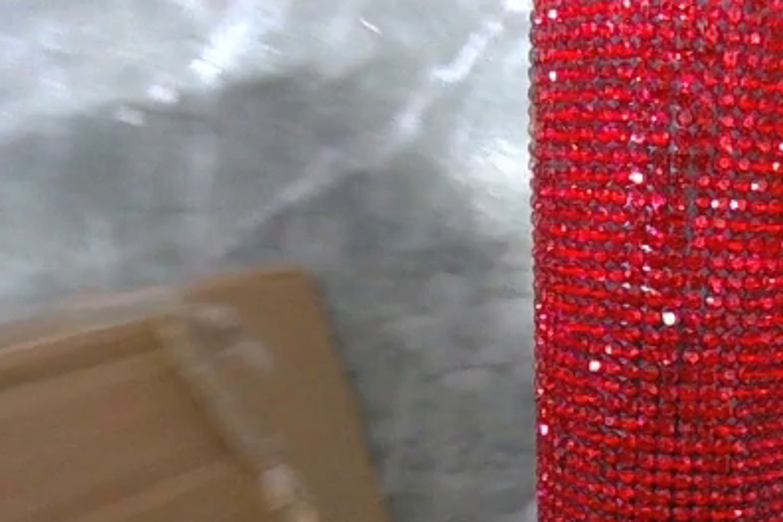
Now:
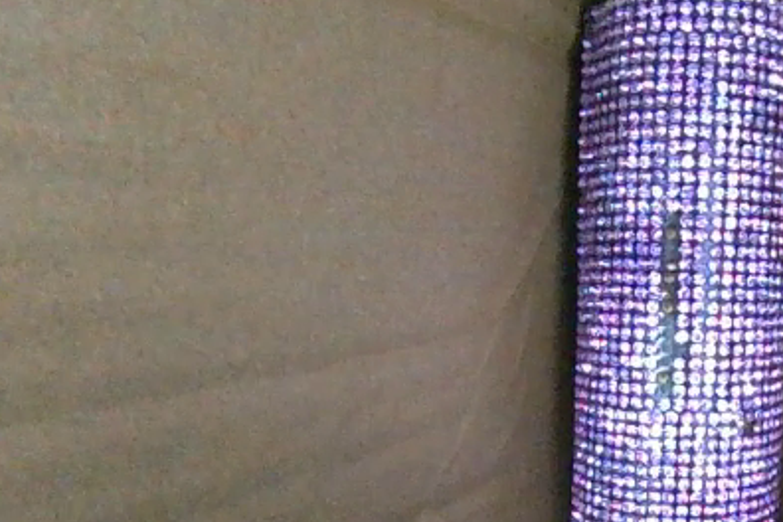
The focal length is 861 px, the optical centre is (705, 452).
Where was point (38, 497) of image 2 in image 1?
out of view
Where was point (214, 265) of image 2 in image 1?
out of view
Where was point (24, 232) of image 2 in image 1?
out of view
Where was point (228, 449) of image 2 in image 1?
out of view
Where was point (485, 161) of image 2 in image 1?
out of view
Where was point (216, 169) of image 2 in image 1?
out of view
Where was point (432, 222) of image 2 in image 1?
out of view
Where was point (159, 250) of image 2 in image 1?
out of view
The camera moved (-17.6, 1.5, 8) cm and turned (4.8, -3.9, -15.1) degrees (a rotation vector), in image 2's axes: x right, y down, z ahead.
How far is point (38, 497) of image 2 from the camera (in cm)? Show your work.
Match in image 1: out of view, so can't triangulate
Depth ≈ 7.2 cm
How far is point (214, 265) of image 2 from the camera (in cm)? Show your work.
Match in image 1: out of view, so can't triangulate
Depth ≈ 8.4 cm
